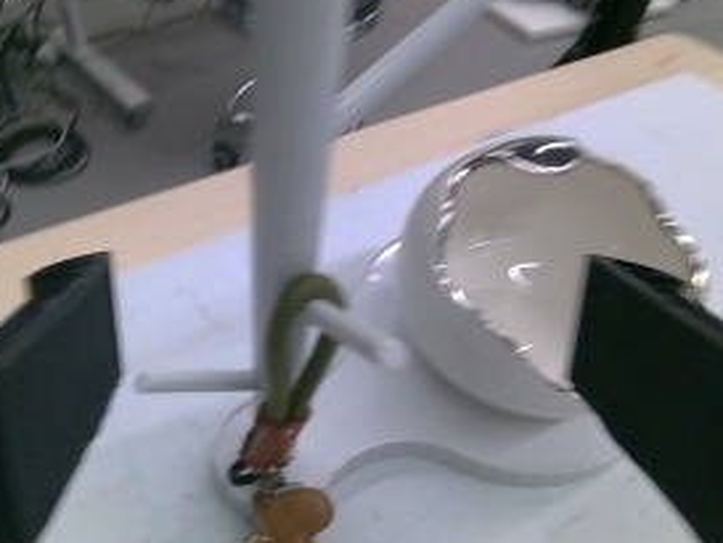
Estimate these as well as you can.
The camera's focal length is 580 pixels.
(1) Estimate depth: the white stand at pixel x=297, y=139. Use centimeters. Use a full sentence.
Solution: Measured from the camera, the white stand at pixel x=297, y=139 is 13.0 cm away.
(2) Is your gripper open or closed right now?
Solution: My gripper is open, with its two dark fingers spread wide apart.
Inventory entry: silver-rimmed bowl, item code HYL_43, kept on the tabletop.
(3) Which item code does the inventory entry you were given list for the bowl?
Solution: The inventory entry lists the item code HYL_43.
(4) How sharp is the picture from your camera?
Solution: The picture is rather soft and slightly blurry, with little fine detail.
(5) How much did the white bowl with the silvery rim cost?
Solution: I can't tell from a photo.
